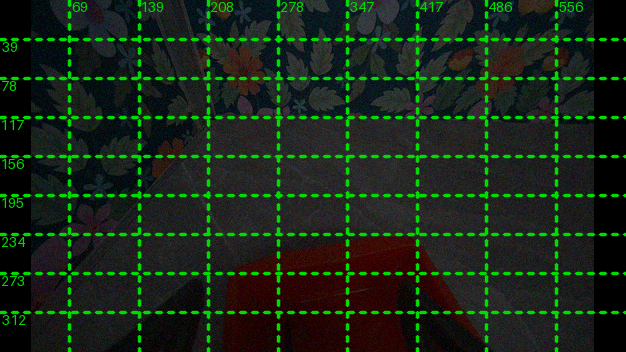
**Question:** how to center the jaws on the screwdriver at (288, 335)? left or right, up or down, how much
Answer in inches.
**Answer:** Lining up the fingers on the screwdriver at (288, 335) means moving them 0.5 inches left and 3.2 inches down.

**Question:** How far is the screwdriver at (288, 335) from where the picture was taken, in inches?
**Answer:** In this image, the depth of the screwdriver at (288, 335) is roughly 5.9 inches.

